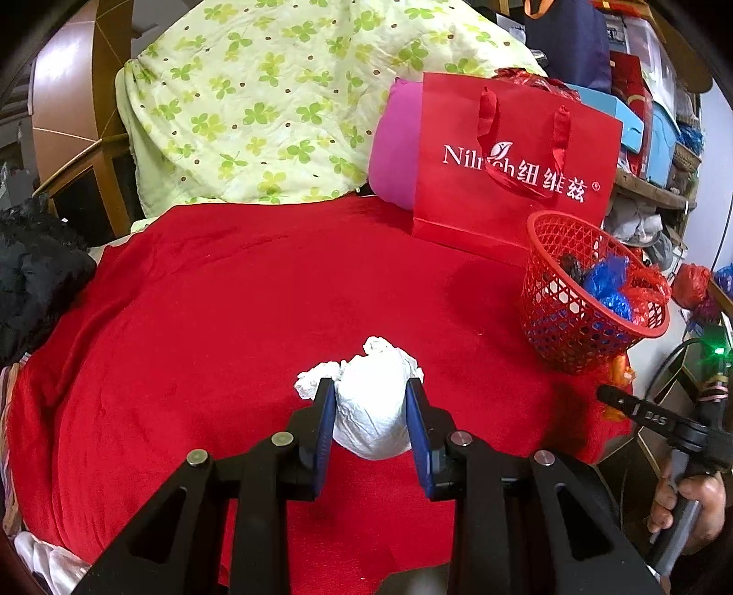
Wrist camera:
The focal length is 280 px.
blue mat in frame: False.
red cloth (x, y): [229, 321]
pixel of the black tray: No black tray in this image.
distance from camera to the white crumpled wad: 4 in.
